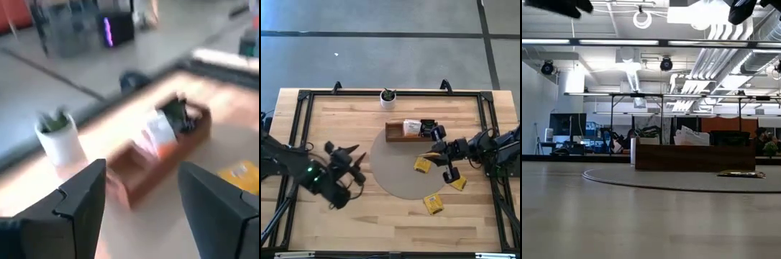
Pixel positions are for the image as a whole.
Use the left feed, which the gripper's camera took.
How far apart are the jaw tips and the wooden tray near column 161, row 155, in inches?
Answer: 12.0 in
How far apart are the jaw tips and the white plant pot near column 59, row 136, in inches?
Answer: 14.6 in
